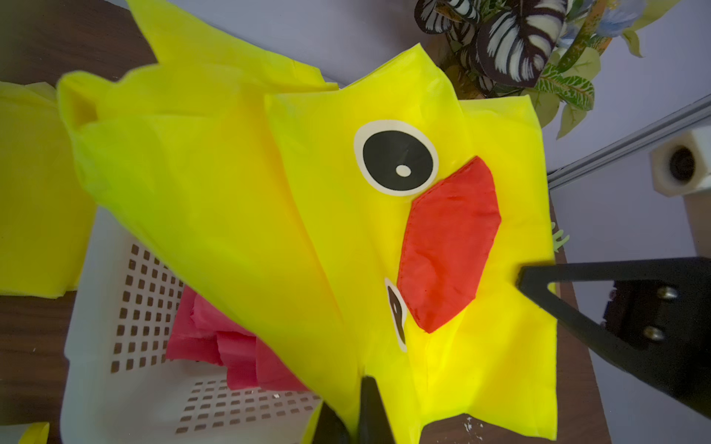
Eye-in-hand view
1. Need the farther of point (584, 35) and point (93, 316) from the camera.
point (584, 35)
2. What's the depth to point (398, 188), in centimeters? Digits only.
17.8
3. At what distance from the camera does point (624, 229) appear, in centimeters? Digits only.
55.2
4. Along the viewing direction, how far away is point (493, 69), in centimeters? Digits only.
21.6
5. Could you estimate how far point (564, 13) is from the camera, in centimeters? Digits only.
18.4
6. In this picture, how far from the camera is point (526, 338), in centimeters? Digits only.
17.7
